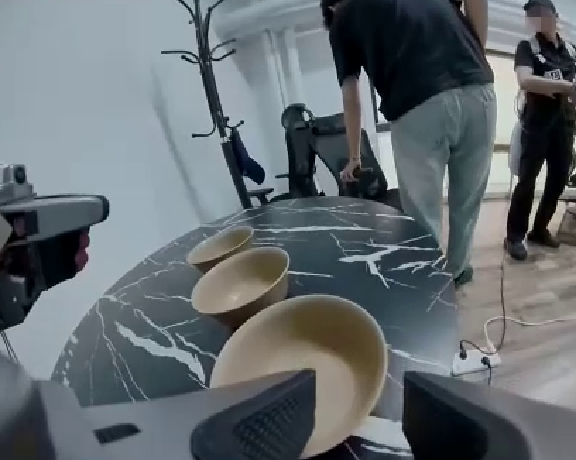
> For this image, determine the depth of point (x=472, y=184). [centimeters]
60.2 cm
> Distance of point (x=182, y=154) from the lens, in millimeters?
1241 mm
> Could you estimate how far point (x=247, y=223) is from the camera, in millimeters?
605 mm
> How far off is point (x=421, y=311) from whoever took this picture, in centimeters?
16.6 cm
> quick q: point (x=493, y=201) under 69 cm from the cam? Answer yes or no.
no
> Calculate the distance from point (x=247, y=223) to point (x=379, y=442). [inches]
22.2 in
